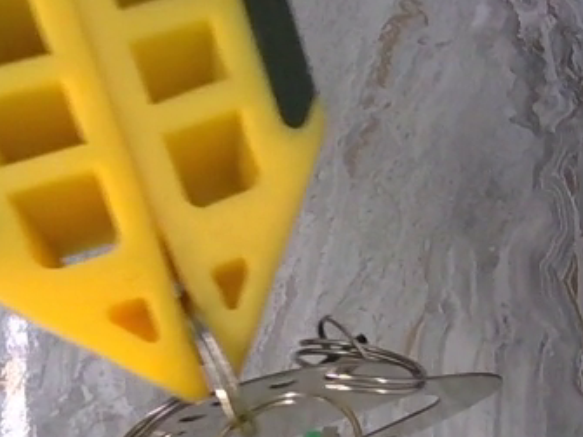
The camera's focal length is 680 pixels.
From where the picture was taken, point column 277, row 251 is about 9.1 centimeters away.
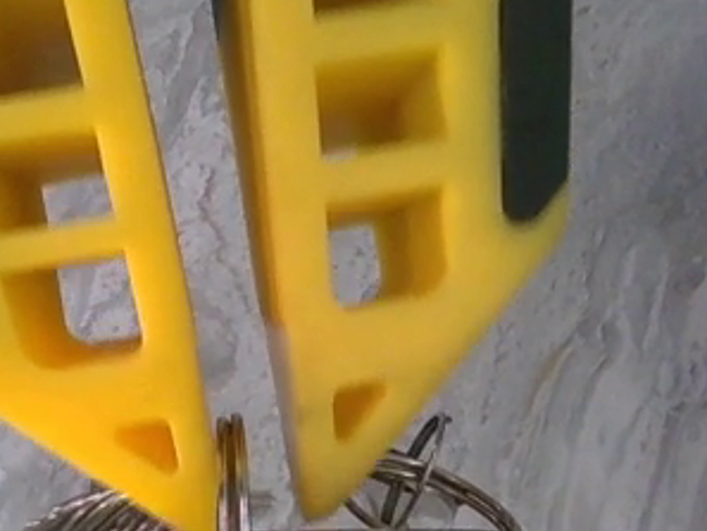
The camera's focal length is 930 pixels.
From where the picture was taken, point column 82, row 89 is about 7.1 centimeters away.
